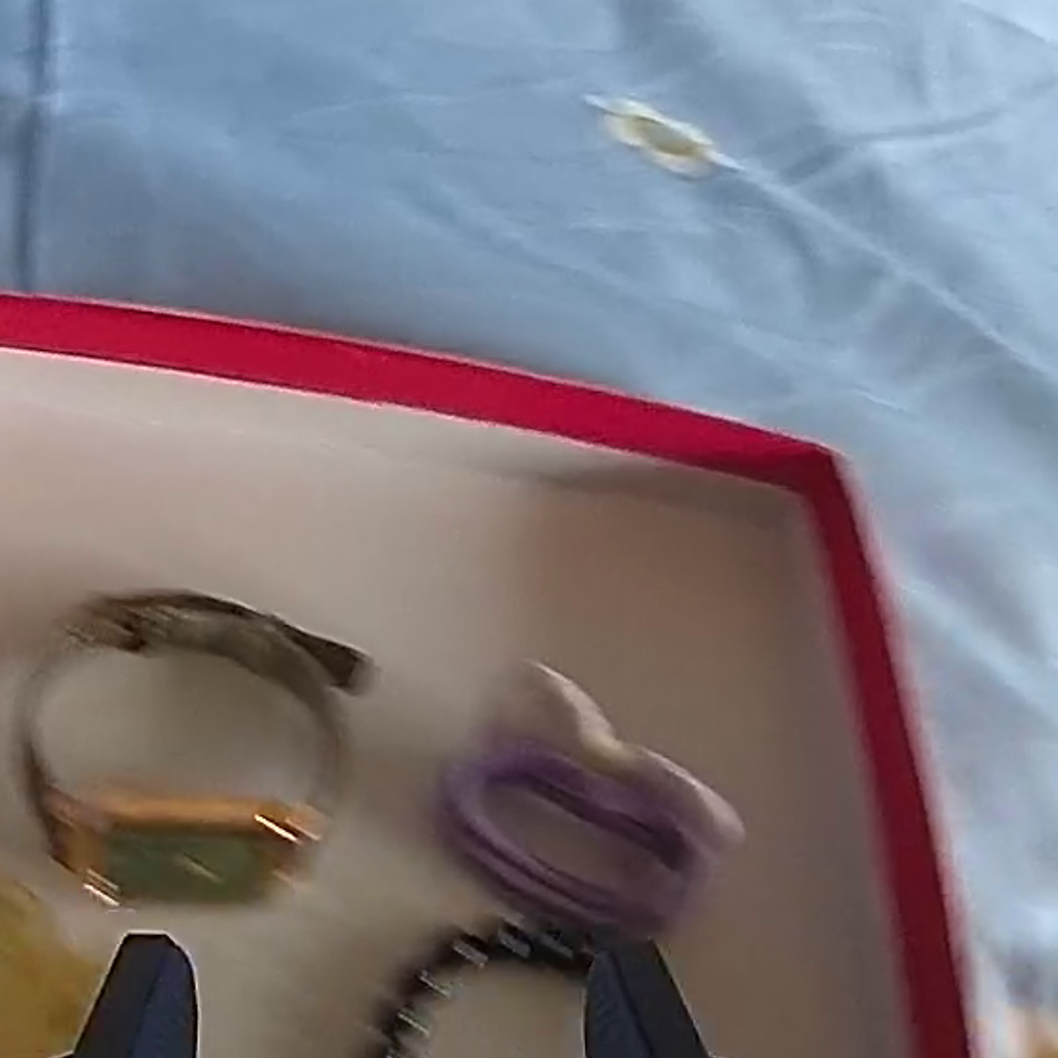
| the watch real width (cm) | 5.9 |
| the watch observed depth (cm) | 17.9 |
